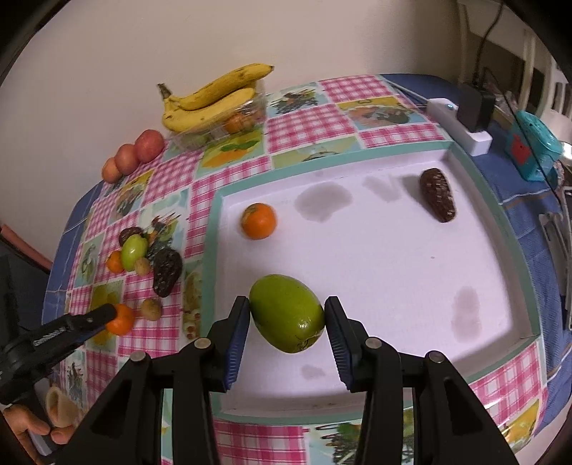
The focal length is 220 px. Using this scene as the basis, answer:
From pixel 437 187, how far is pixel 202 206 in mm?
282

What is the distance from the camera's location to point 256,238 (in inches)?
8.38

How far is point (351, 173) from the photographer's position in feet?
0.755

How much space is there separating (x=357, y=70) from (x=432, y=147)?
0.322 metres

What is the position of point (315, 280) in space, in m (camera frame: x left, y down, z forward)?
(-0.027, 0.031, 0.191)

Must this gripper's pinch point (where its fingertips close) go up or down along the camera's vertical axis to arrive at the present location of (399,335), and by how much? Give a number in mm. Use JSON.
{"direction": "down", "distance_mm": 36}

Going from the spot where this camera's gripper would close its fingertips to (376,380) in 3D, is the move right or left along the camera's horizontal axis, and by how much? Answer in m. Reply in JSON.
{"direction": "right", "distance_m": 0.029}

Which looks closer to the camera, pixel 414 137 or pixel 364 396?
pixel 364 396

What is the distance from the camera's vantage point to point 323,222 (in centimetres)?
21.5

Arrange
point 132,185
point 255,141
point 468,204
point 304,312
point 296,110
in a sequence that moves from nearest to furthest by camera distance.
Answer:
point 304,312, point 468,204, point 255,141, point 296,110, point 132,185

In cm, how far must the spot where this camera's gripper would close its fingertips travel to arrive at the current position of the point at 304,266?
7.5

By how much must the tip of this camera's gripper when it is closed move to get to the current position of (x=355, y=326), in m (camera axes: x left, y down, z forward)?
(-0.030, 0.000, -0.040)

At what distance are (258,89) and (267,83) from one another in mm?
122

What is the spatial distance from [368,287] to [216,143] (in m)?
0.343

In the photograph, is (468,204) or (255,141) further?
(255,141)

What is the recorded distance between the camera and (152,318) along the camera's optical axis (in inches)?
8.09

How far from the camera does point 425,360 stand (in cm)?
6.5

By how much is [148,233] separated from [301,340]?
30.2cm

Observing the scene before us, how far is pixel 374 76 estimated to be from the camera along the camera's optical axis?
342 mm

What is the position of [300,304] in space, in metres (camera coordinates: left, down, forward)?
(-0.008, 0.031, 0.112)

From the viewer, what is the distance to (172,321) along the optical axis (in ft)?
0.704

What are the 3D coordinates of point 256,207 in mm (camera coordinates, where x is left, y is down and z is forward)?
(27, -37, 208)

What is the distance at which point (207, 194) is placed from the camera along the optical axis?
0.940 ft

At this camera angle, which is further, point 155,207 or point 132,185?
point 132,185

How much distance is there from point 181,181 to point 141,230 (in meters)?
0.103

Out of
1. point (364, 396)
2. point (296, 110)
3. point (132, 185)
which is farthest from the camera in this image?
point (132, 185)

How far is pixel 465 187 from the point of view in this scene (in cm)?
18.2
